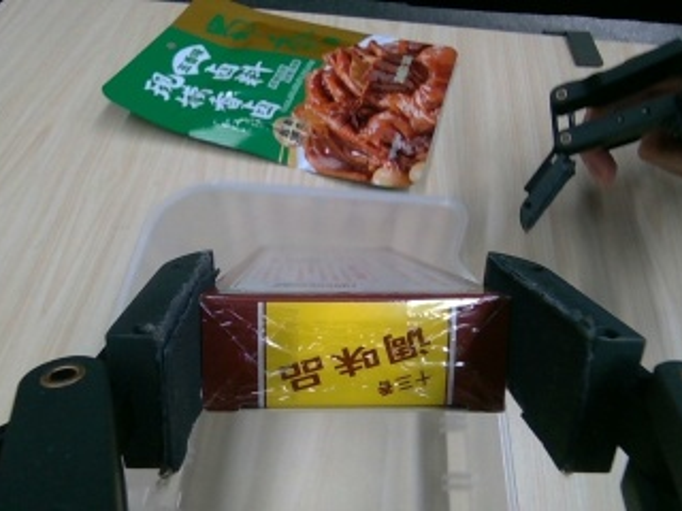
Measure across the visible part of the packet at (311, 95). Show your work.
Physical size ≈ 22.6 cm
Opposite edges: (135, 58), (435, 121)
Size in the image = sqrt((435 - 135)^2 + (121 - 58)^2) = 307 px
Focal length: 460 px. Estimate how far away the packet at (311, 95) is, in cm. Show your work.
Distance = focal length * physical size / size in the image = 460 * 22.6 / 307 = 33.9 cm
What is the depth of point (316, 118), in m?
0.324
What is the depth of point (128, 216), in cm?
29.2
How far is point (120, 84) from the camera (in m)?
0.324
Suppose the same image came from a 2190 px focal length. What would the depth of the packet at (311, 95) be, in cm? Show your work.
Distance = focal length * physical size / size in the image = 2190 * 22.6 / 307 = 161.2 cm
